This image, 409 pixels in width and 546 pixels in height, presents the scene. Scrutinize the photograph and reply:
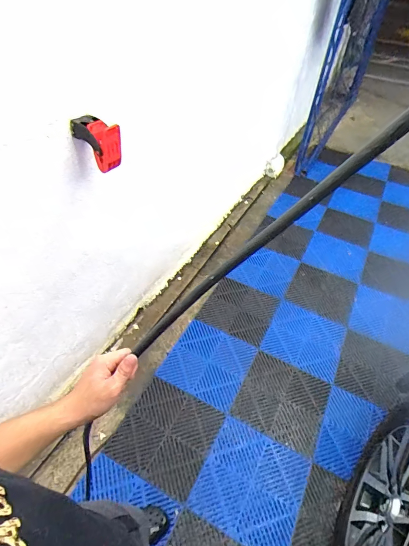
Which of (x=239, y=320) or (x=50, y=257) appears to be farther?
(x=239, y=320)

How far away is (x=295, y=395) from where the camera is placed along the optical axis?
1557 millimetres

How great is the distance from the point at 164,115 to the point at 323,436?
1.391m

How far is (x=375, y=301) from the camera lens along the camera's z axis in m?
1.945

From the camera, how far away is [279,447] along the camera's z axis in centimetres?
140.2

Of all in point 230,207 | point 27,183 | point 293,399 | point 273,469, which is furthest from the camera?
point 230,207

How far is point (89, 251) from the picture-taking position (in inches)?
50.51

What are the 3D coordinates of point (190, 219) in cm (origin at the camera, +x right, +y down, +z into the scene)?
(-7.2, -28.1, 179.1)

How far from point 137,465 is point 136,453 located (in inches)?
1.69

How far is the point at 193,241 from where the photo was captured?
191.0cm

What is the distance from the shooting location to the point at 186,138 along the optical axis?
4.240ft

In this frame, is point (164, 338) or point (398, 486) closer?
point (398, 486)

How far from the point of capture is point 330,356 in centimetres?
171.9

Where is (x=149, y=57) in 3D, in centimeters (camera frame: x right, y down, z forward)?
(-11.5, -45.6, 71.9)

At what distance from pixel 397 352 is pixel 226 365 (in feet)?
2.824

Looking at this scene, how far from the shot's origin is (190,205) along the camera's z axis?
1.708m

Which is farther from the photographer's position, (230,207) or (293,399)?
(230,207)

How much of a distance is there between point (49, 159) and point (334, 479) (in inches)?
60.11

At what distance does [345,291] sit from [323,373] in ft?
1.952

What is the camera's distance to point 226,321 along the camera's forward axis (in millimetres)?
1807

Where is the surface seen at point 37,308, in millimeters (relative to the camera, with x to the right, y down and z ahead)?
(-561, 121, 1143)

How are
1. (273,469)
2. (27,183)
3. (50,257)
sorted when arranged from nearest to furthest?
(27,183) < (50,257) < (273,469)

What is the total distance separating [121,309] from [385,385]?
1.297m
